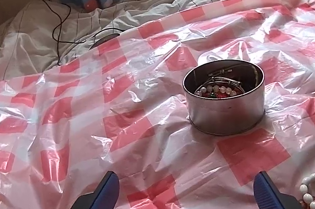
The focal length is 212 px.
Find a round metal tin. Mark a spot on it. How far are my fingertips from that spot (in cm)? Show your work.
Where the fingertips would meet: at (184, 174), depth ≈ 13.1 cm
Round metal tin: at (225, 106), depth ≈ 21.5 cm
Forward = object depth - fingertip depth = 21.5 - 13.1 = 8.4 cm
Right of the fingertips ≈ 4.2 cm
Down from the fingertips ≈ -4.8 cm
Straight-line distance = √(forward² + right² + down²) = √(8.4² + 4.2² + (-4.8)²) = 10.5 cm
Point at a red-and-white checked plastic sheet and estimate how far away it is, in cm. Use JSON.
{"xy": [49, 136], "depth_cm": 26.8}
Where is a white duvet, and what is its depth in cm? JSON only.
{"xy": [25, 40], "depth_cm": 47.7}
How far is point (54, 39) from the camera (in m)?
0.579
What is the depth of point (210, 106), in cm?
21.9
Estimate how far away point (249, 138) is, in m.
0.214
